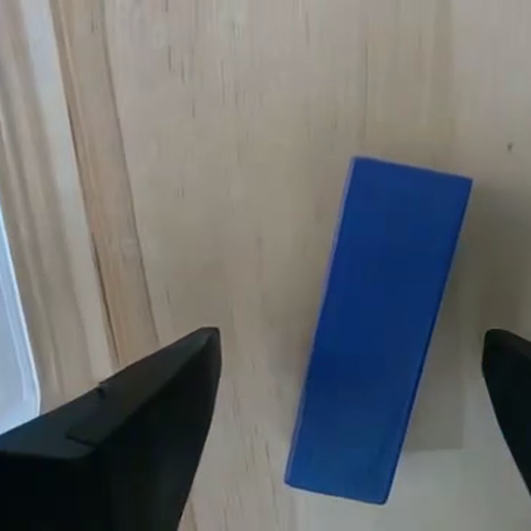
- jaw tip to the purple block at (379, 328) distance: 1.3 cm
